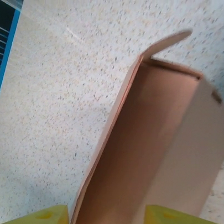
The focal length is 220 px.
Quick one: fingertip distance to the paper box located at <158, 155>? 1.4 inches.
